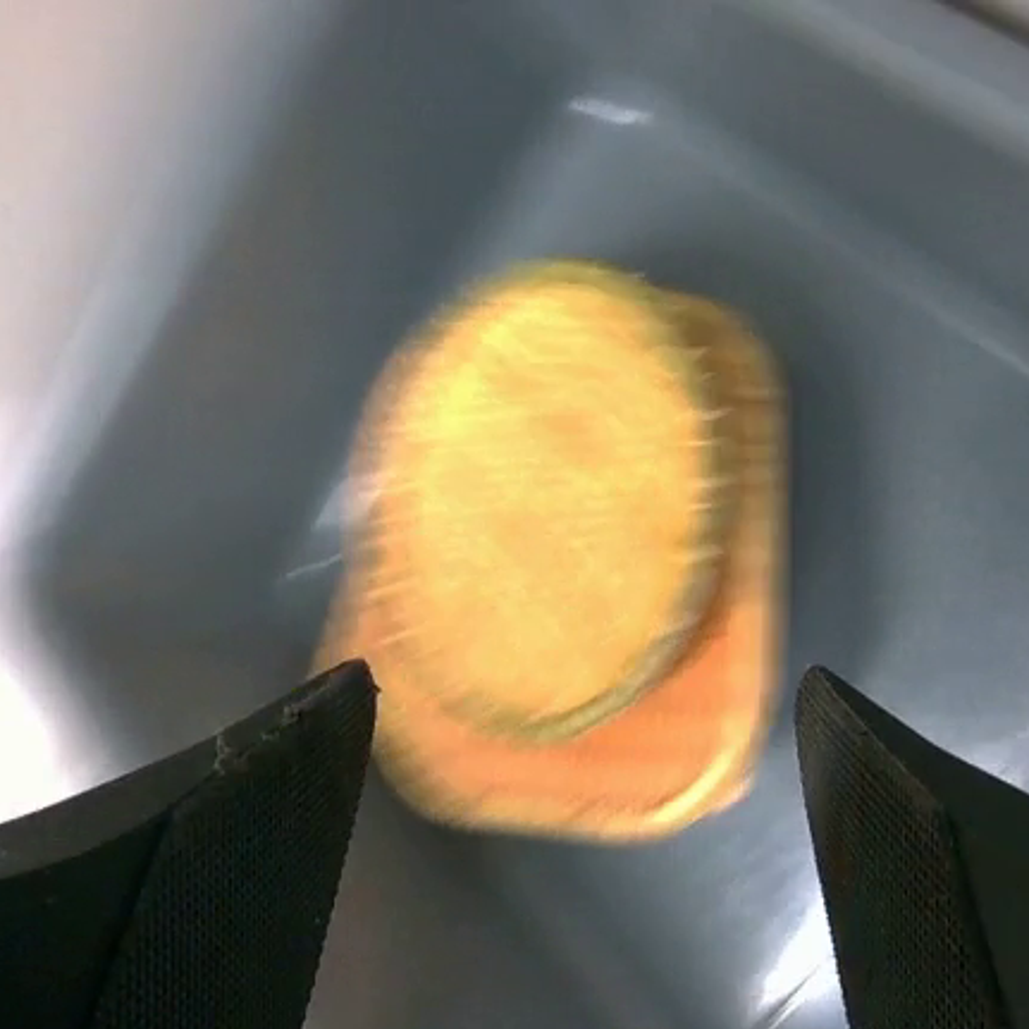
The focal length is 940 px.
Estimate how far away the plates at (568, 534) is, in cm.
35.4
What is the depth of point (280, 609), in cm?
48.4
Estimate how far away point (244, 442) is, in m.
0.423
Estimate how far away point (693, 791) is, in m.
0.308
